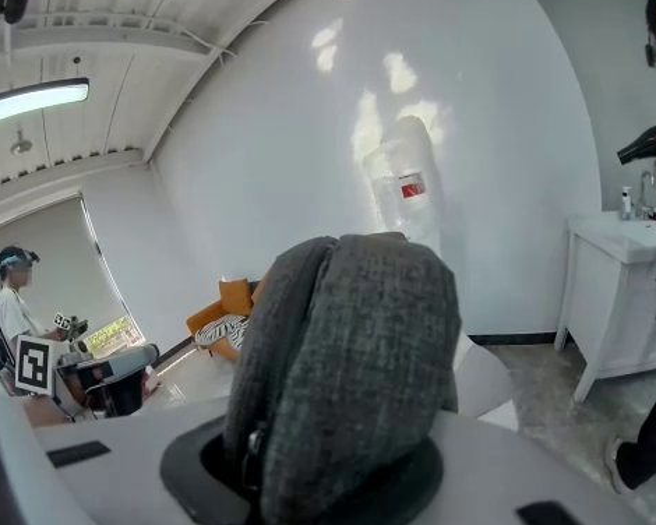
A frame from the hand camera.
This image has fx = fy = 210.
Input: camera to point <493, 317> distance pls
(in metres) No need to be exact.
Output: about 1.13 metres
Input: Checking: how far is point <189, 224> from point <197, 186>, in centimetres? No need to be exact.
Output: about 55 centimetres
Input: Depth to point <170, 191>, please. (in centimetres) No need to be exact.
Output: about 226 centimetres
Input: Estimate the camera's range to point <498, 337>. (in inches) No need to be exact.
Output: about 45 inches
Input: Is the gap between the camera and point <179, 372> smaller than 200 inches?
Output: yep
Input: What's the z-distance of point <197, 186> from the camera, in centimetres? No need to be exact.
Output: about 197 centimetres
